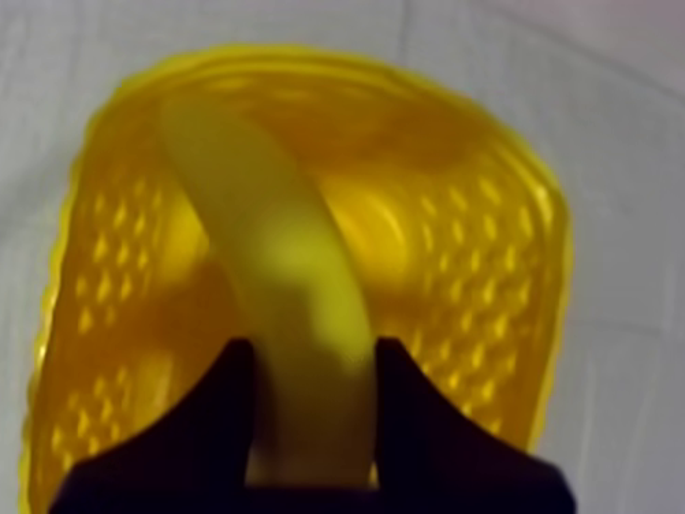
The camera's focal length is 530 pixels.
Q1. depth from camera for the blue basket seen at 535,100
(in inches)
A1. I can't find the blue basket in this picture.

Q2. Relative to the camera, is point 658,223 nearer than point 209,74? Yes or no?
A2. no

Q3. Locate a yellow basket with one point.
A3. 502,248

